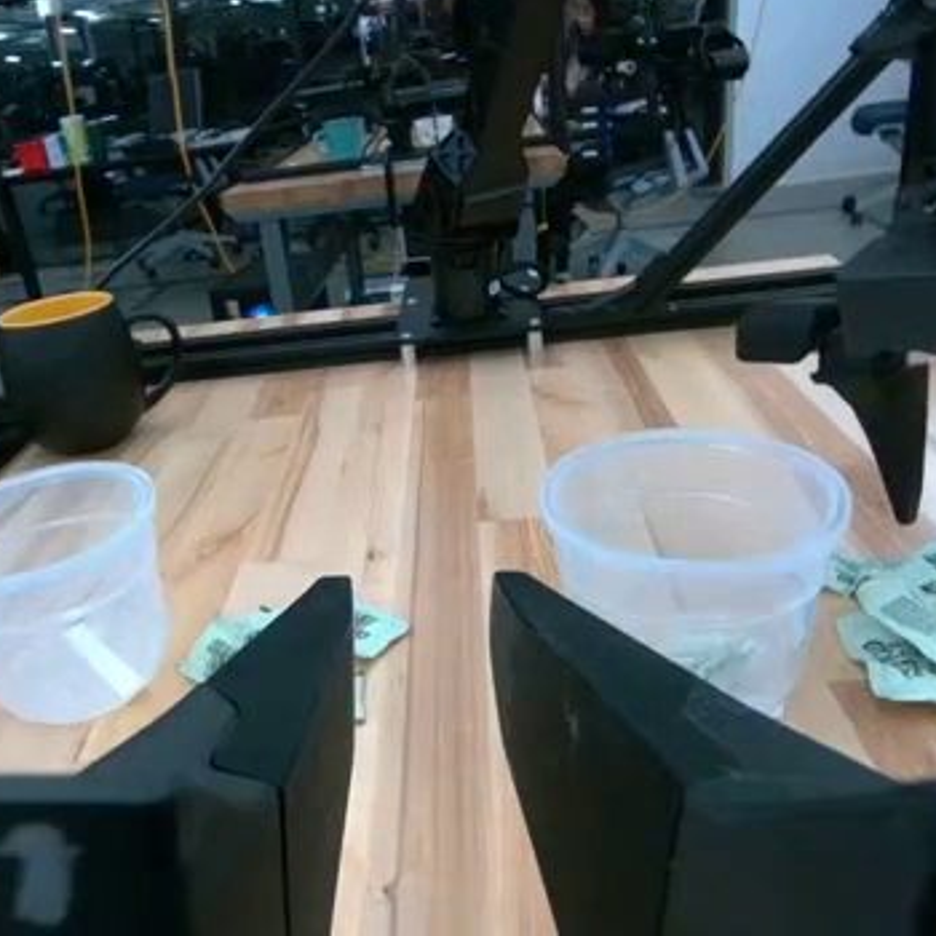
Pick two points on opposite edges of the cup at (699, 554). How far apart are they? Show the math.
True size ≈ 9.2 cm
Edge pixels: (541, 505), (817, 592)
Size in pixels = √((817 − 541)² + (592 − 505)²) = 289 px
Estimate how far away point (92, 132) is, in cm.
431.8
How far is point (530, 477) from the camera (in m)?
0.528
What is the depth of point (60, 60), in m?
4.371
